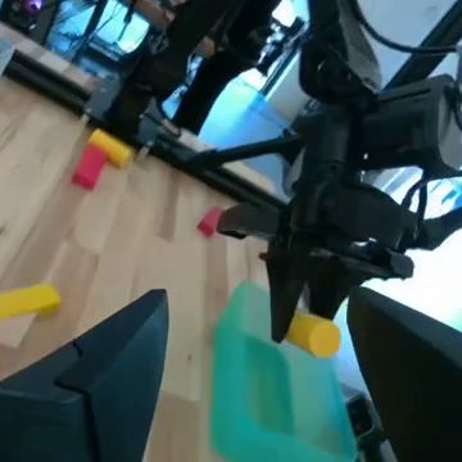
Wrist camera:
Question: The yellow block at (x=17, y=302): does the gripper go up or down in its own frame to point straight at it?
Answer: down

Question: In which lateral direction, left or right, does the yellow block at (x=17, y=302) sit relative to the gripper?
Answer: left

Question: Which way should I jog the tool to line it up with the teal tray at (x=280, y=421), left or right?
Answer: right

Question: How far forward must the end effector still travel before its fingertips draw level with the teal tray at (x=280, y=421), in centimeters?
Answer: ~25.6 cm

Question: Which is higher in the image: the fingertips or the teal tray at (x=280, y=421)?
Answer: the fingertips

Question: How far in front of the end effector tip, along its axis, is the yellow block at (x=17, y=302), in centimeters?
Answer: ~21.6 cm

